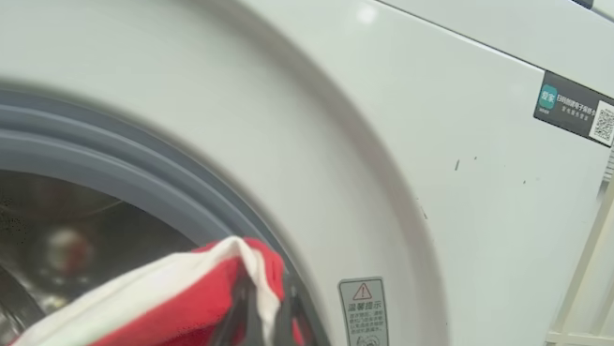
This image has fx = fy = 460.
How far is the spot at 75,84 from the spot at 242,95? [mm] 59
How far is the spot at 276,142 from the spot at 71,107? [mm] 75
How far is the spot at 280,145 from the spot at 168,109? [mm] 44
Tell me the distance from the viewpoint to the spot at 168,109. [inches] 6.6
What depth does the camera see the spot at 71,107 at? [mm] 160
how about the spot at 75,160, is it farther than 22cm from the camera No
